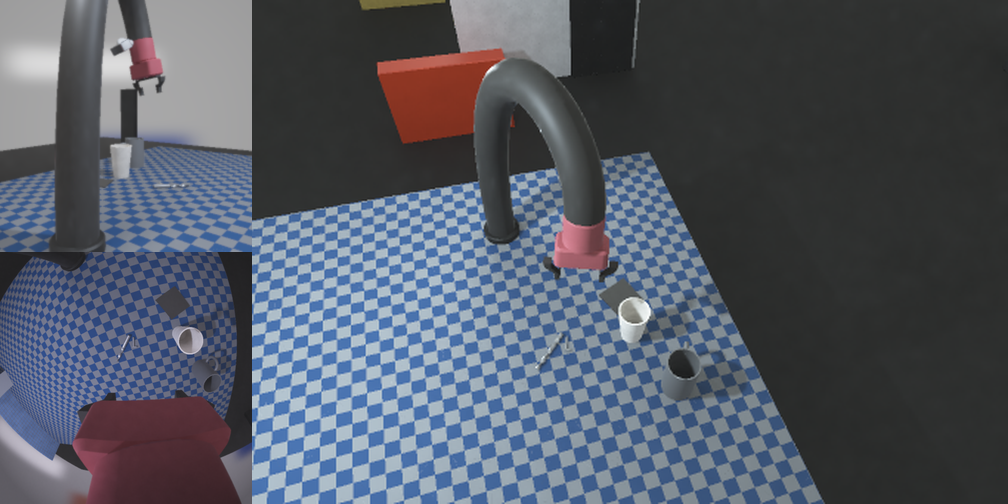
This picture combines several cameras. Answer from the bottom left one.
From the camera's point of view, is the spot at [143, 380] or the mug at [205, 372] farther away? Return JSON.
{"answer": "spot at [143, 380]"}

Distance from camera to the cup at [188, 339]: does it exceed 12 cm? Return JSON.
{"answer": true}

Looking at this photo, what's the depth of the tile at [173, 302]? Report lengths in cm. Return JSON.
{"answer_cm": 27.7}

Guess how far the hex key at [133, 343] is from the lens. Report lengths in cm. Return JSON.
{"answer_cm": 36.1}

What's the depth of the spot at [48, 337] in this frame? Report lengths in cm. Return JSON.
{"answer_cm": 38.5}

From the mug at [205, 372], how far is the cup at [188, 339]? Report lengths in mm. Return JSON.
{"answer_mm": 114}

